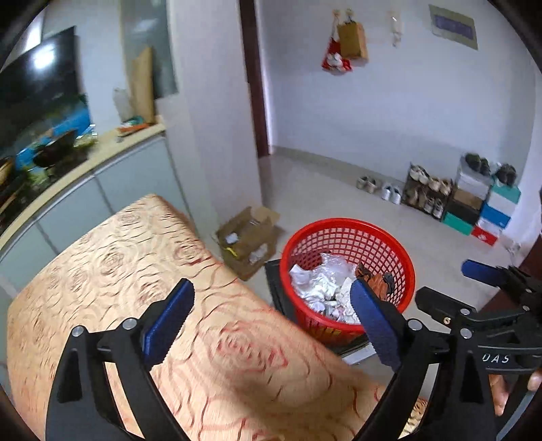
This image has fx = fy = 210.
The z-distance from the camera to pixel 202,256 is 0.304 m.
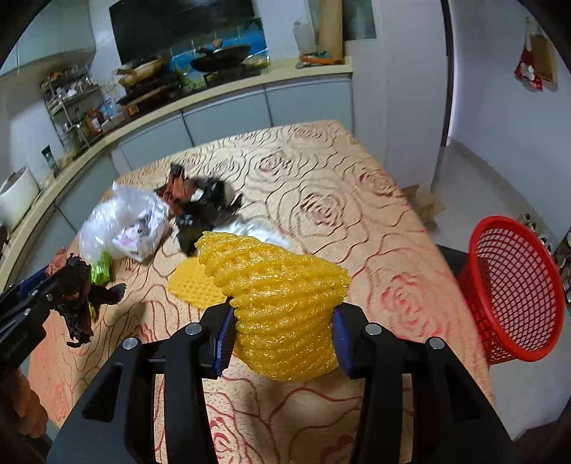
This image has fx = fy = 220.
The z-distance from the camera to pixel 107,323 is 0.184 m.
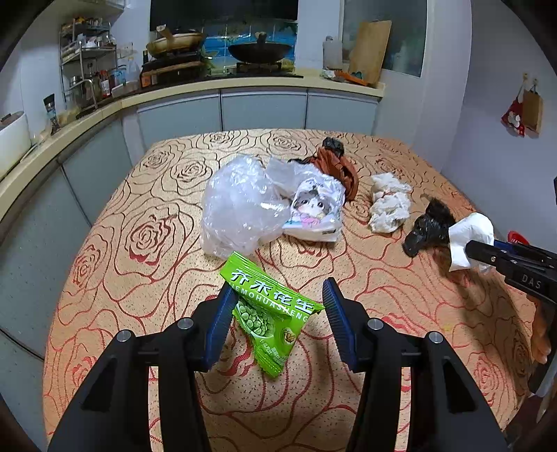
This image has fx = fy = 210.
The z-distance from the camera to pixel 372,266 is 0.195 m.
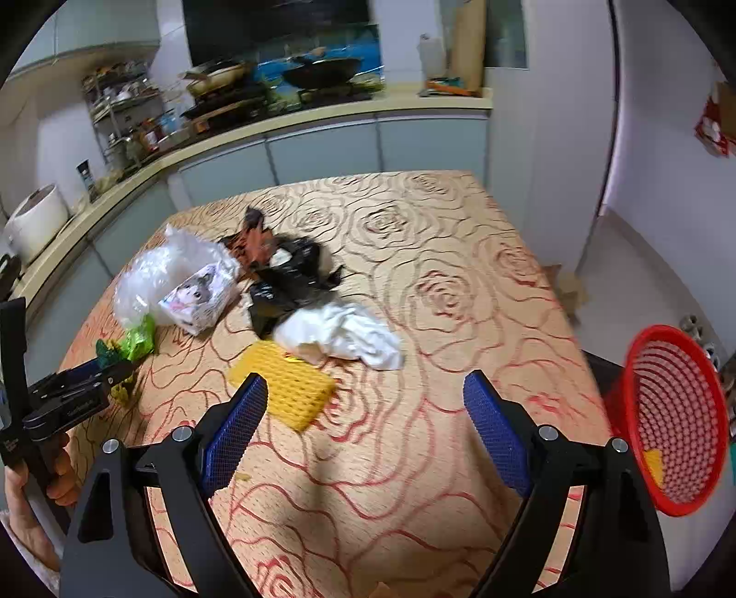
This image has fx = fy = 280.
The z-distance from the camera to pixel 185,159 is 0.763 m.
